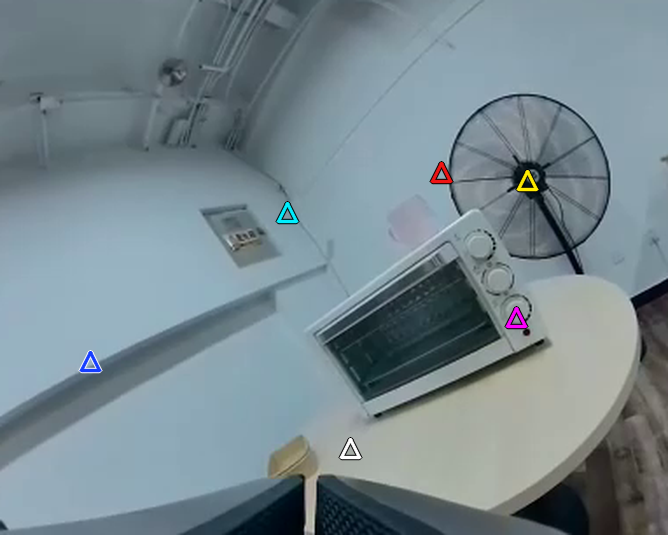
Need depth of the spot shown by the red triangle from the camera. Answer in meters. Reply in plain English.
Estimated at 1.745 metres.
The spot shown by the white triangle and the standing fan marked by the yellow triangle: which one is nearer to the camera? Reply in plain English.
Going with the spot shown by the white triangle.
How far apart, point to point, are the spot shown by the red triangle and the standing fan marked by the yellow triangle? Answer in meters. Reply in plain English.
Approximately 0.655 metres.
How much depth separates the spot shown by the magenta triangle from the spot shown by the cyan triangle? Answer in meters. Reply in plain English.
Around 1.995 metres deeper.
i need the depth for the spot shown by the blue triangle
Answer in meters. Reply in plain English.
It's roughly 0.828 metres from the lens.
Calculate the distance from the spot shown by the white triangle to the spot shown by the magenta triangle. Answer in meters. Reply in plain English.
Roughly 0.415 metres in a straight line.
